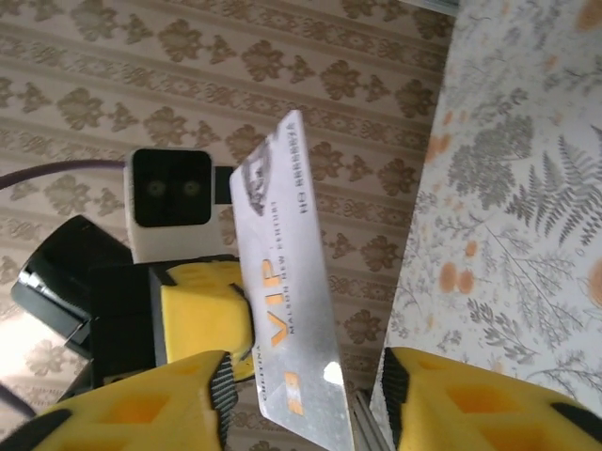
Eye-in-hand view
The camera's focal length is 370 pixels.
Who's closer to the camera, the silver card at (x=283, y=272) or the surface at (x=288, y=43)?

silver card at (x=283, y=272)

What's the depth of the surface at (x=49, y=198) in this frame, in centimeters? Digits only.

58.9

What's the camera depth reading for the surface at (x=71, y=299), in centimeters? Digits only.

23.7

how far away is the surface at (x=140, y=257) from the camera in this shot
[centimeters] Digits only.

19.3

